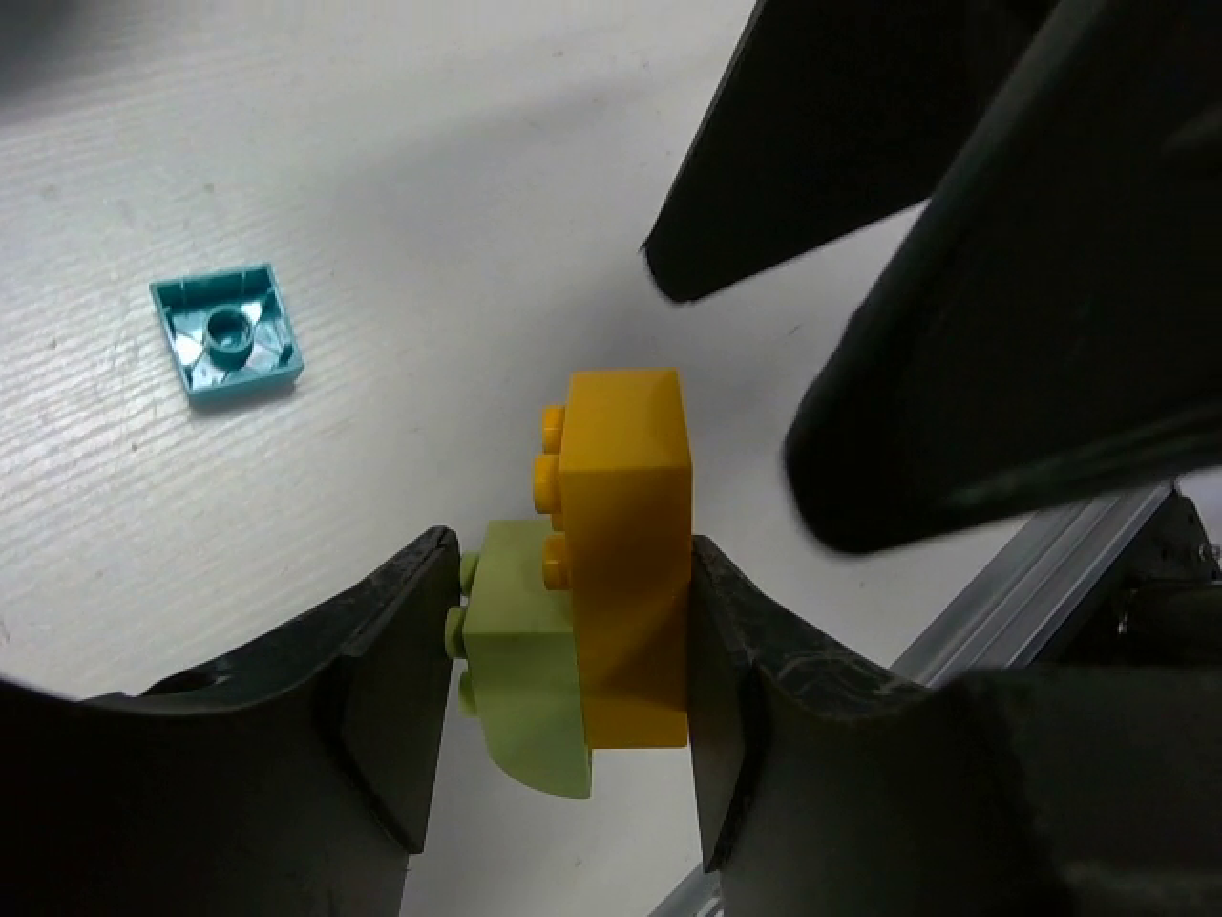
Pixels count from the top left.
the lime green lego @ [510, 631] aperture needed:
19mm
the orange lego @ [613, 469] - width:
23mm
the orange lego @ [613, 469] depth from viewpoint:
108mm
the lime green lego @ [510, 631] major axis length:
50mm
